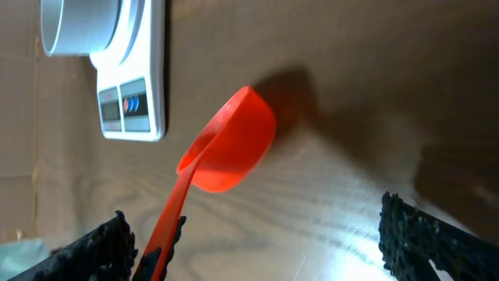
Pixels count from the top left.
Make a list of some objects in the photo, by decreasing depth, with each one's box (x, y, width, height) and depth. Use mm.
1. white kitchen scale: [90, 0, 79, 141]; 264 mm
2. gray metal cup: [41, 0, 78, 56]; 221 mm

